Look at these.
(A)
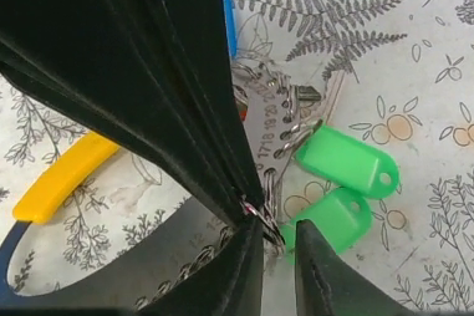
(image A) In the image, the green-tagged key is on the right.
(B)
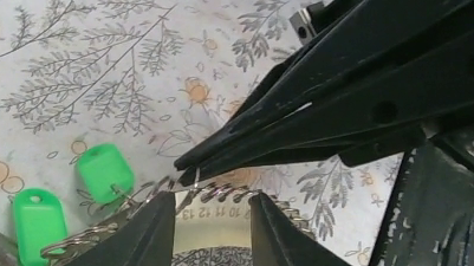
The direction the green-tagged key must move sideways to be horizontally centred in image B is right.
